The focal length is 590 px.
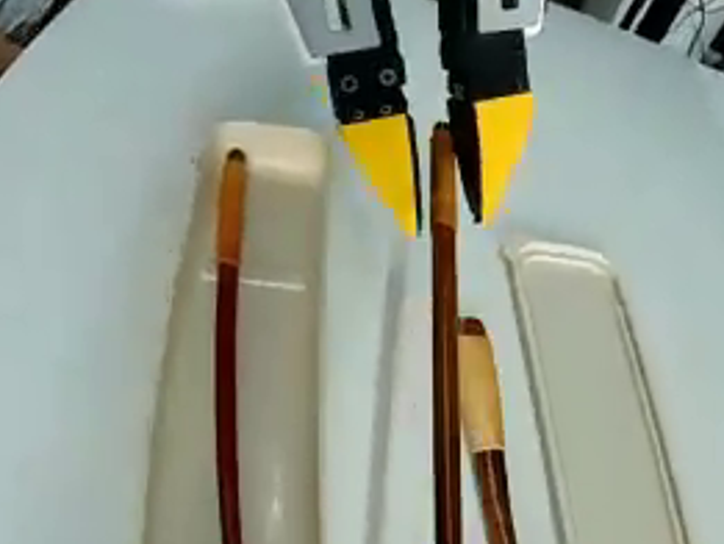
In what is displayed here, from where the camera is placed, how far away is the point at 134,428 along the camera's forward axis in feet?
0.579

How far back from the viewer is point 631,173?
0.321 m

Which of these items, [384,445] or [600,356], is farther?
[600,356]

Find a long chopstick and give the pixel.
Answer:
[442,464]

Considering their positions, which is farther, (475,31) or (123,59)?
(123,59)

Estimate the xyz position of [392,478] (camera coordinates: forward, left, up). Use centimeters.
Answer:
(18.4, -0.9, -6.8)

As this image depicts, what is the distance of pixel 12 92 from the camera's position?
0.851ft

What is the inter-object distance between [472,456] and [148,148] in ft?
0.625

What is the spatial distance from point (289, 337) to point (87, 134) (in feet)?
0.469

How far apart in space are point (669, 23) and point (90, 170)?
0.636 meters

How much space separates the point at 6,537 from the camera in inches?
5.67

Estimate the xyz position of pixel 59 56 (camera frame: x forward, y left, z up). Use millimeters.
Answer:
(282, 173, 119)

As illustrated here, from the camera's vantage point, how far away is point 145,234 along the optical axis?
0.224 metres

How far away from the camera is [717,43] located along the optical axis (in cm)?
172.1

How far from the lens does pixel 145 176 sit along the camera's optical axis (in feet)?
0.792

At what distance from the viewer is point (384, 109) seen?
0.179 metres

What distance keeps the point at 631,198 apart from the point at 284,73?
20.5 cm
